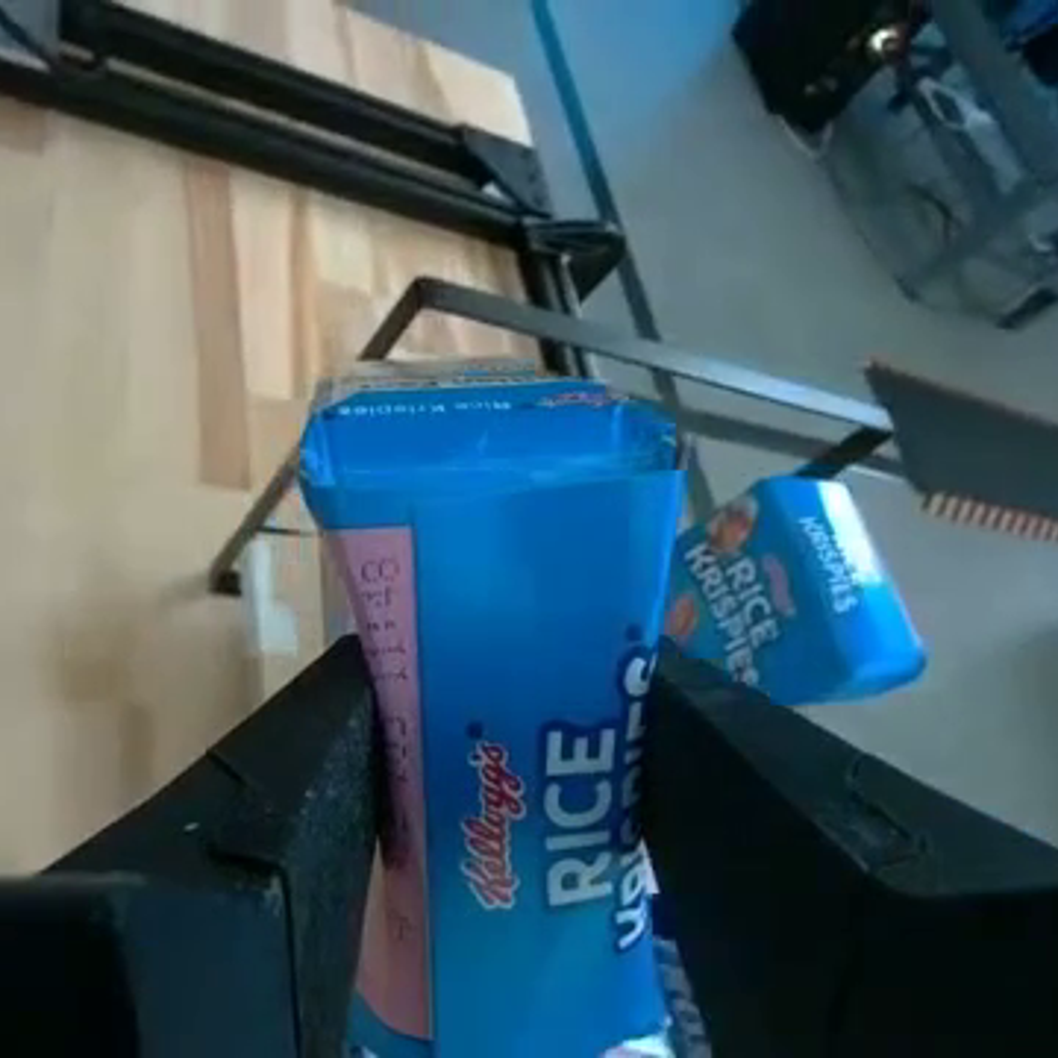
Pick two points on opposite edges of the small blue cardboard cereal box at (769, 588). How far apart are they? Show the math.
Actual span ≈ 7.2 cm
Opposite edges: (729, 504), (823, 700)
Apparent span = √((823 - 729)² + (700 - 504)²) = 217 px
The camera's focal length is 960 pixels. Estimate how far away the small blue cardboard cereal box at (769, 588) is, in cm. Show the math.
Distance = focal length · actual span / apparent span = 960 · 7.2 / 217 = 31.9 cm
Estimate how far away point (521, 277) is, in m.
0.590
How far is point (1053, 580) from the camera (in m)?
2.577
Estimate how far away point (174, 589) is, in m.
0.376
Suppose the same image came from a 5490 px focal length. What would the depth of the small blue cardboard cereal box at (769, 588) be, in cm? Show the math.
Distance = focal length · actual span / apparent span = 5490 · 7.2 / 217 = 182.2 cm
